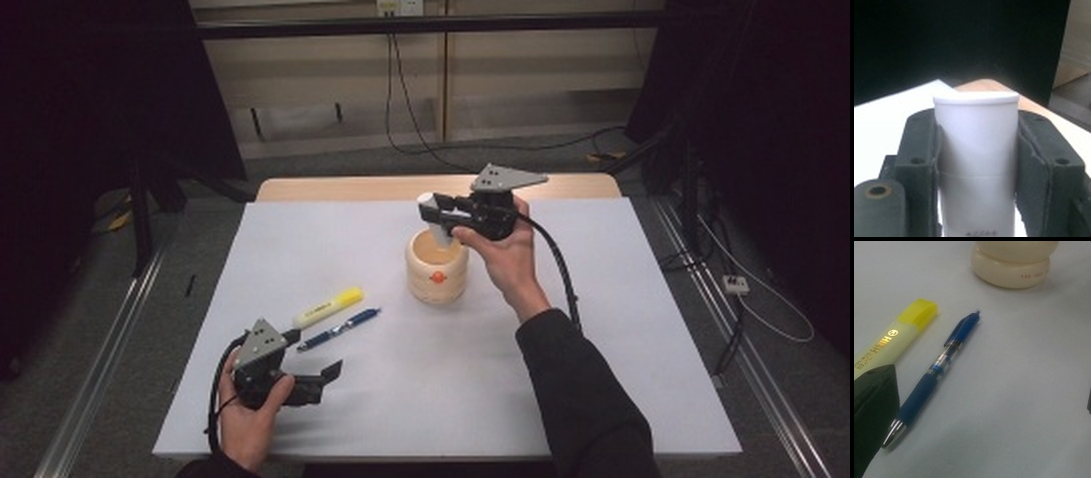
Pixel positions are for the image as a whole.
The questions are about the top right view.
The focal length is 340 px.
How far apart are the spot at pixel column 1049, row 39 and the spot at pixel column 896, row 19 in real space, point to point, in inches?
About 23.2 inches, straight-line.
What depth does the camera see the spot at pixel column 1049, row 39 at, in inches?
Around 49.2 inches.
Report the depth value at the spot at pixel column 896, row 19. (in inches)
36.3 inches from the camera.
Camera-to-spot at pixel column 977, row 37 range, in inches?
About 44.0 inches.
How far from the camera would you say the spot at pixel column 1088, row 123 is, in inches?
Approximately 66.6 inches.
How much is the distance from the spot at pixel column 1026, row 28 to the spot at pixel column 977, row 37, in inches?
Straight line: 9.4 inches.
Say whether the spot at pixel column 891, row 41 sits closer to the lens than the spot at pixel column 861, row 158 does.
no
